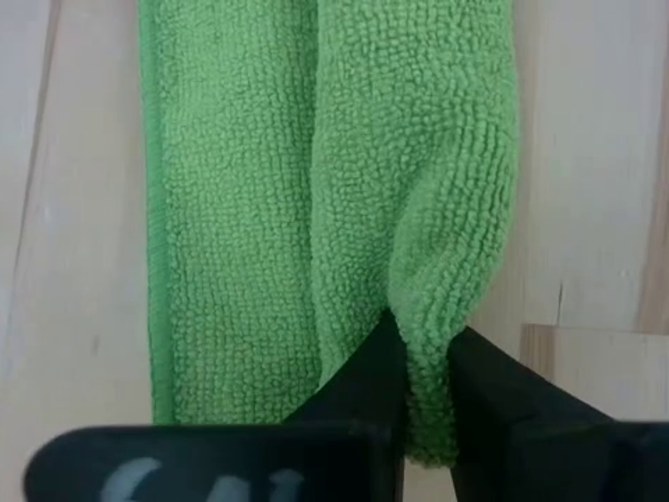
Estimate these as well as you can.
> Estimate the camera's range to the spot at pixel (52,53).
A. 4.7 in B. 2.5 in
A
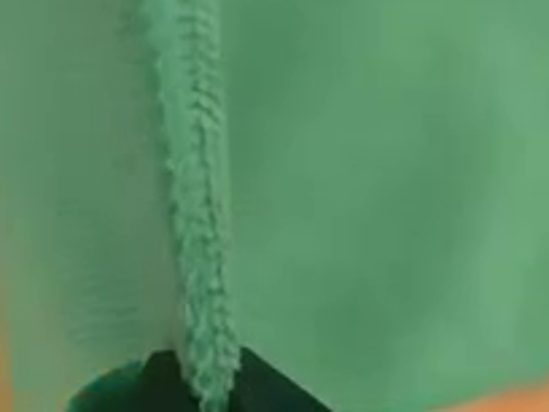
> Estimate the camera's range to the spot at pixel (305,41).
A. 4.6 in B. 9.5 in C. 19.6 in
B
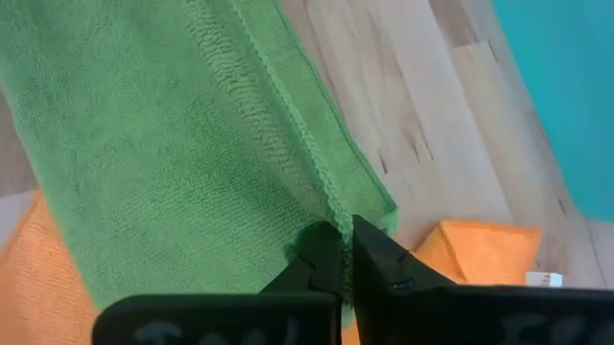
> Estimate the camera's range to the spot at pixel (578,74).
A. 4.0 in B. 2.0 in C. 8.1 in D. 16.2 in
C
